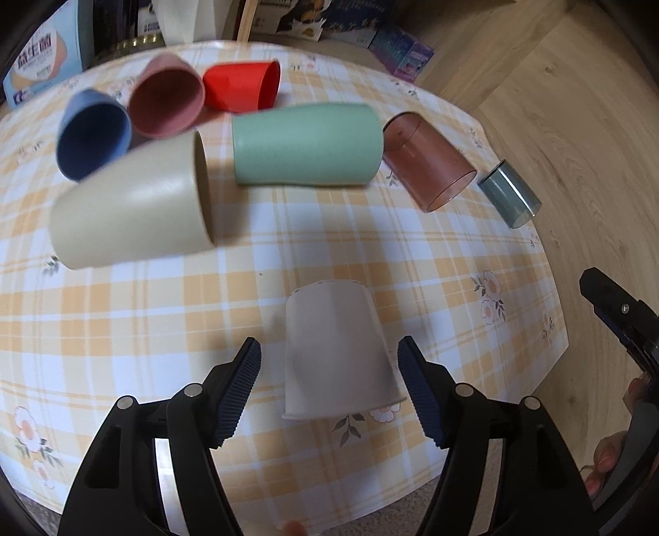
Seen from the camera, pixel (357, 131) lies further off than the checked tablecloth at (165, 313) by about 2.3 centimeters.
In this image, the depth of pixel (311, 358) is roughly 11.4 centimeters.
Looking at pixel (511, 367) and the pale grey cup at (338, 351), the one further back is pixel (511, 367).
Of the two, pixel (390, 179) and pixel (127, 263), the farther is pixel (390, 179).
Weighing pixel (385, 415) against pixel (256, 479) for camera distance, the nearer is pixel (256, 479).
The direct distance between pixel (357, 131) and the checked tablecloth at (165, 313) works out to 17.7 centimeters.
